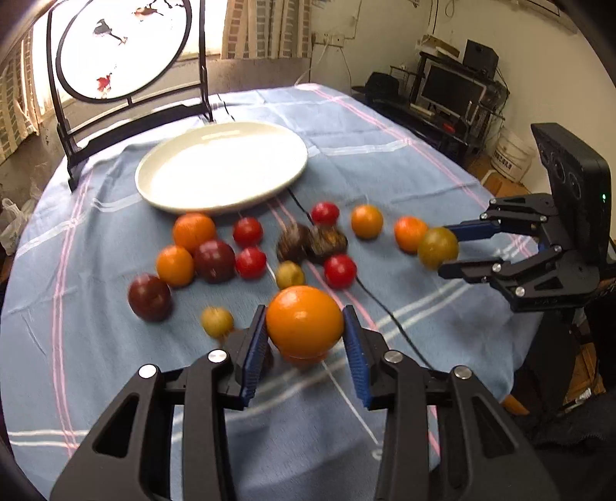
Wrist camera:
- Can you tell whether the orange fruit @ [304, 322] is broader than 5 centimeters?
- No
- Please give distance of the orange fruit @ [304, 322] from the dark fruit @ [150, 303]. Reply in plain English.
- Straight-line distance, the orange fruit @ [304, 322] to the dark fruit @ [150, 303]: 14.3 centimeters.
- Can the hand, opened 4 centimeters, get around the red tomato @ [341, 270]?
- Yes
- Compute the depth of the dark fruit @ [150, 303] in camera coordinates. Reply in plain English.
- As far as I can tell, the dark fruit @ [150, 303] is 16.2 centimeters from the camera.
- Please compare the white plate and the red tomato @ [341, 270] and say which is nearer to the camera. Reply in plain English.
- Between the white plate and the red tomato @ [341, 270], the one more in the foreground is the red tomato.
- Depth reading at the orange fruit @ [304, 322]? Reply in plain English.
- The camera is separated from the orange fruit @ [304, 322] by 9.8 centimeters.
